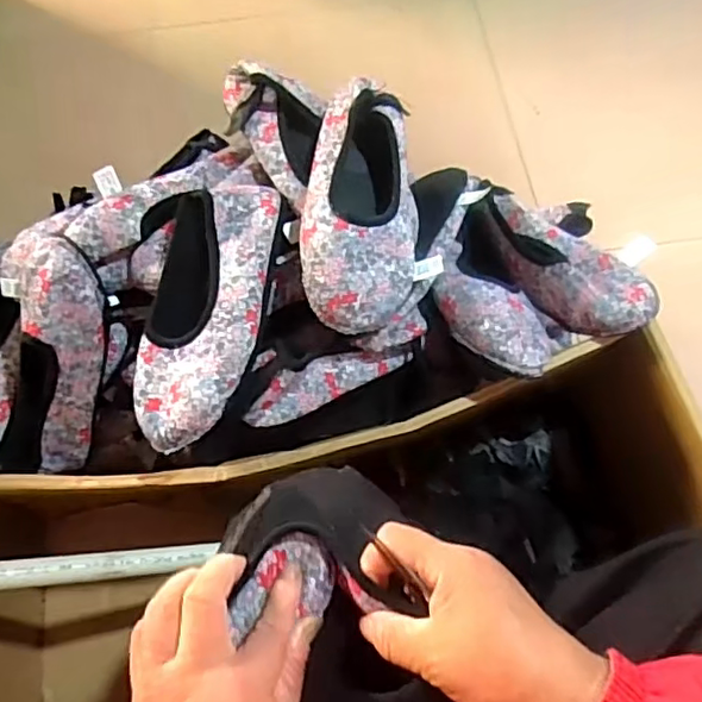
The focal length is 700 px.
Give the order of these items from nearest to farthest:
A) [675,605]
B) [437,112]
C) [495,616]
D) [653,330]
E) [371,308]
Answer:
[495,616]
[675,605]
[371,308]
[653,330]
[437,112]

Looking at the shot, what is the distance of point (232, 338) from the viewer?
583 mm

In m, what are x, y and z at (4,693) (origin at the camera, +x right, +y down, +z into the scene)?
(-0.375, 0.369, 0.752)

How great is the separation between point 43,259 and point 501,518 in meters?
0.544

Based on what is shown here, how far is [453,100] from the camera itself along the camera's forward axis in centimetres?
120.6

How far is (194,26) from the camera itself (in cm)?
134.0

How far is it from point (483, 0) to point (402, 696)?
149.9 centimetres

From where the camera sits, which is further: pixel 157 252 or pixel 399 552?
pixel 157 252

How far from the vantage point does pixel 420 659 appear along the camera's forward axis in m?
0.344

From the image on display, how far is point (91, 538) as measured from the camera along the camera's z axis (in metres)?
0.874

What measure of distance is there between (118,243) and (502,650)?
0.509 meters

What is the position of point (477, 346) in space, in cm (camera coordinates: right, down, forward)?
(11.1, -0.4, 61.2)

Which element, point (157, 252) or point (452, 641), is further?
point (157, 252)

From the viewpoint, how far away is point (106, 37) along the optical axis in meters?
1.311

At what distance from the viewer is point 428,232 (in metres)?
0.688

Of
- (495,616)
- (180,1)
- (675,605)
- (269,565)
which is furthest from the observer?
(180,1)

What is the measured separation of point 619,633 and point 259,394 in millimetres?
321

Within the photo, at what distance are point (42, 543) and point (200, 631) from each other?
0.589m

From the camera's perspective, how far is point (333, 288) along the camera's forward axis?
58.3cm

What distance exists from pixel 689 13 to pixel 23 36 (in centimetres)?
130.4

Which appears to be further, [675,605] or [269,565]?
[675,605]

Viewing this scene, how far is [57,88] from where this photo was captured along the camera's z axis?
4.137 ft

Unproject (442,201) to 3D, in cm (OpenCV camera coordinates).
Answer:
(9.1, -15.0, 70.0)
